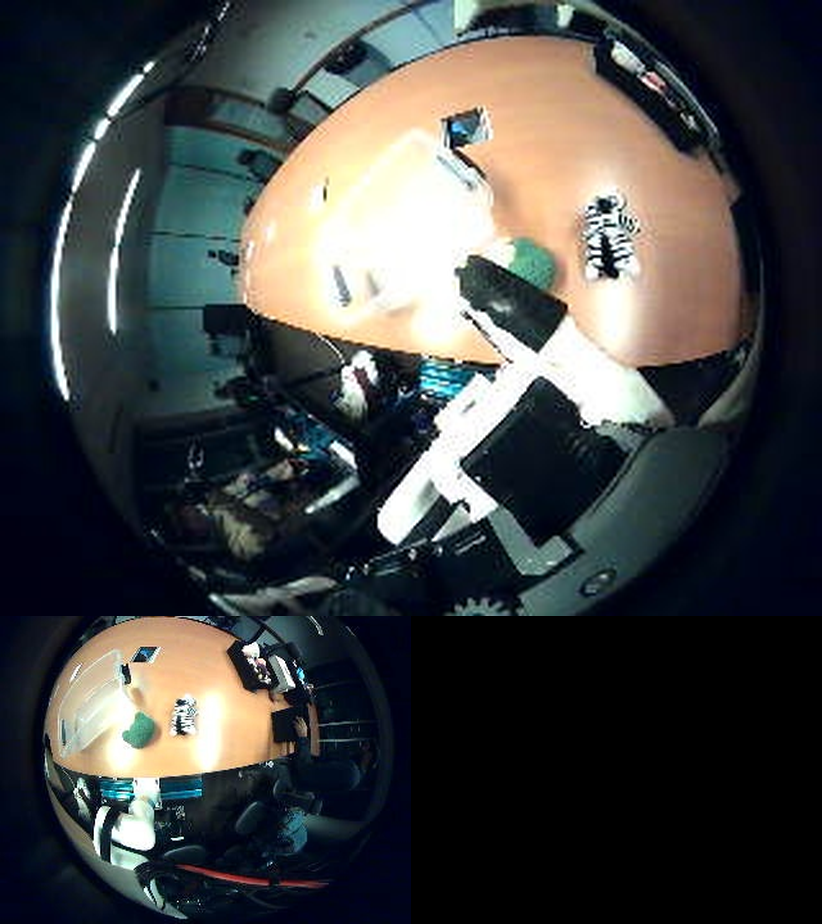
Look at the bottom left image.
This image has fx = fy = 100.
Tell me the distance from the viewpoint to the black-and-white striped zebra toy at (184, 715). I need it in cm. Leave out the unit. 37.1
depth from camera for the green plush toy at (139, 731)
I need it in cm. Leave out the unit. 27.9
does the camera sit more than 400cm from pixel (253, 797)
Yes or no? no
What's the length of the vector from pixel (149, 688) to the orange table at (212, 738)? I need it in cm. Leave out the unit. 41.5
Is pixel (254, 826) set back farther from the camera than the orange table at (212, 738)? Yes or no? yes
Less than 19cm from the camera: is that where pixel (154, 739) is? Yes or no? no
